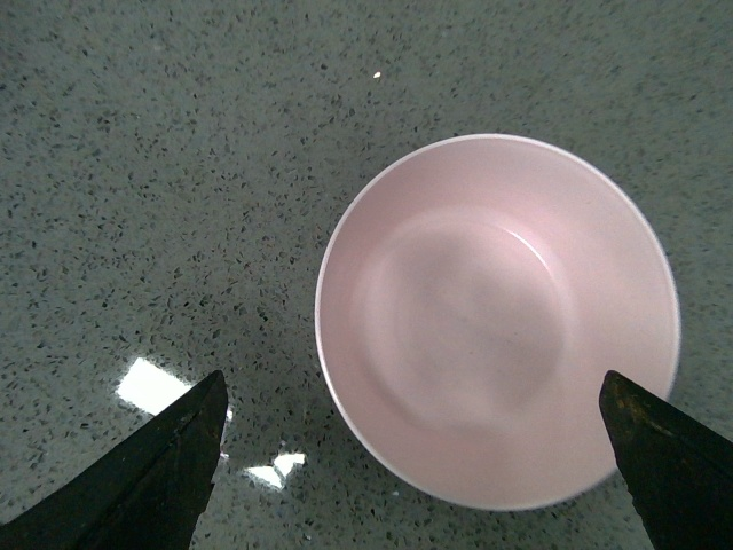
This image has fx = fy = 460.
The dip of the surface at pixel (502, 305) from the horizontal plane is 2°.
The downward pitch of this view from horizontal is 78°.
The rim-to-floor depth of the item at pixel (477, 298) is 45 millimetres.
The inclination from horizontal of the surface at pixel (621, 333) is 74°.
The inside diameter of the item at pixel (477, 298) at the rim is 113 millimetres.
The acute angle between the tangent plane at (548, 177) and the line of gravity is 14°.
